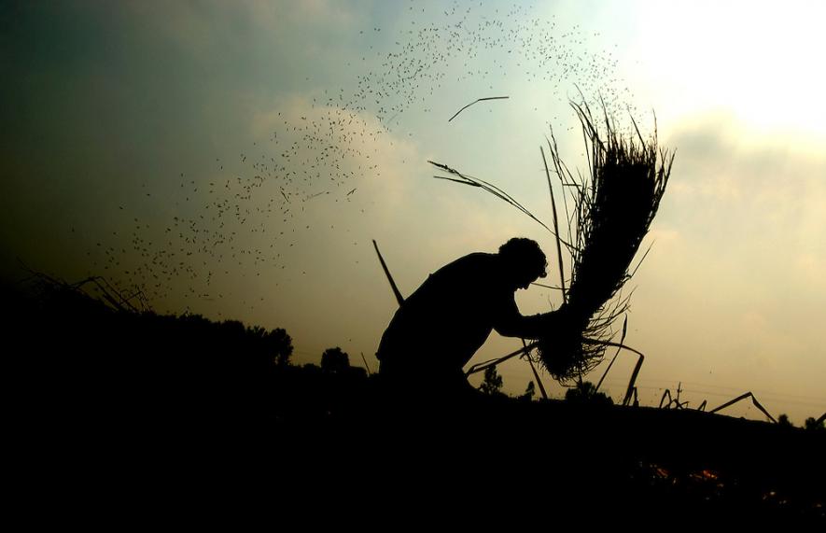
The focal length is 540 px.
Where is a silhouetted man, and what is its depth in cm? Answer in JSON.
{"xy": [462, 318], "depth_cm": 272.0}
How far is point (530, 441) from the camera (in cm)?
192.9
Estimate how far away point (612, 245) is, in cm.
296.1
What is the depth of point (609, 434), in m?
1.987
